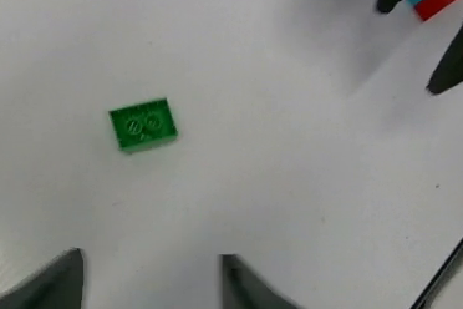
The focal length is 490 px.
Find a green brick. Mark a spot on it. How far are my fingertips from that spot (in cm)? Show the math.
Where the fingertips would meet: pixel (150, 261), depth: about 14.9 cm
Green brick: pixel (144, 125), depth: about 38.9 cm
Ahead = object depth - fingertip depth = 38.9 - 14.9 = 24.0 cm
Right of the fingertips: about -1.4 cm
Down from the fingertips: about -8.0 cm
Distance = sqrt(ahead^2 + right^2 + down^2) = sqrt(24.0^2 + (-1.4)^2 + (-8.0)^2) = 25.3 cm
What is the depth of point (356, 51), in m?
0.458
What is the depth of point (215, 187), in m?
0.399
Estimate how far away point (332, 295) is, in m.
0.407
